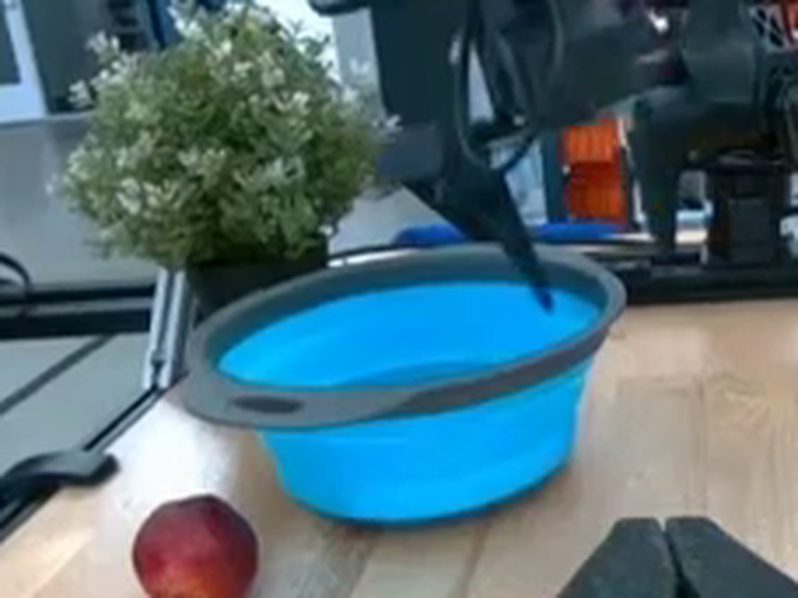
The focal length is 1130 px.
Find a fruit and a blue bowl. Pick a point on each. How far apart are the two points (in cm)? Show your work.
Fruit: pixel (197, 550), depth ≈ 43.2 cm
Blue bowl: pixel (428, 449), depth ≈ 45.4 cm
Offset across the image ≈ 9.4 cm
Depth offset = 45.4 - 43.2 = 2.2 cm
Straight-line distance = √(offset across the image² + depth offset²) = √(9.4² + 2.2²) = 9.7 cm
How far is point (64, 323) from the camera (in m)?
0.821
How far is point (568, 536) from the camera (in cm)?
47.9
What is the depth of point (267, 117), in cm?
60.0
